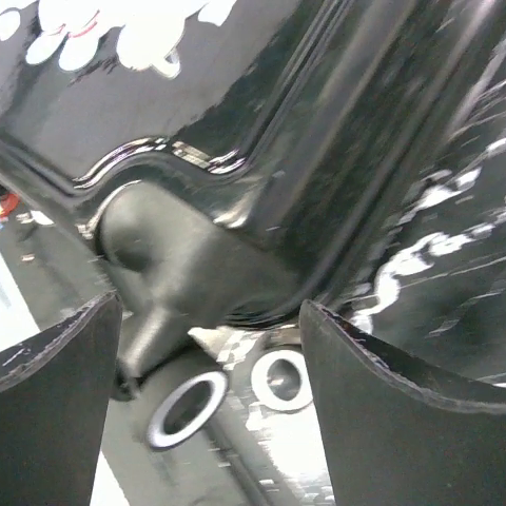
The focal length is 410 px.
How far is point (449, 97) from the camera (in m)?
0.229
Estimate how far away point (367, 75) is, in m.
0.169
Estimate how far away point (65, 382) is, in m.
0.097
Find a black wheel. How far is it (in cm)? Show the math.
Location: (185, 390)
Edge pixels: (139, 437), (215, 361)
Size in pixels = √((215 - 139)² + (437 - 361)²) = 107 px
Actual size ≈ 4.9 cm
Depth = focal length · actual size / size in pixels = 410 · 4.9 / 107 = 18.8 cm
